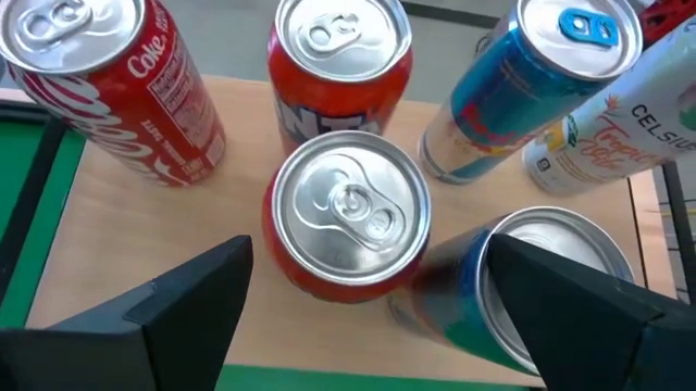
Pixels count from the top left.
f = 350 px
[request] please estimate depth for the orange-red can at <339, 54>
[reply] The camera is 13.7 cm from the orange-red can at <339, 54>.
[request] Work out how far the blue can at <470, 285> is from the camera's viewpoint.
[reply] Roughly 10.8 cm from the viewpoint.
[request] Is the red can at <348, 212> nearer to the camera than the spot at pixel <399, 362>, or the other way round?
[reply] That's the red can at <348, 212>.
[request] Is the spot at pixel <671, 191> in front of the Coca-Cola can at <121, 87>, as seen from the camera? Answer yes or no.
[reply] No.
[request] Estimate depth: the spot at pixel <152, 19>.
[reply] The spot at pixel <152, 19> sits about 13.8 cm away.
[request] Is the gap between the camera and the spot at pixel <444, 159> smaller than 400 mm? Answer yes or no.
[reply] Yes.
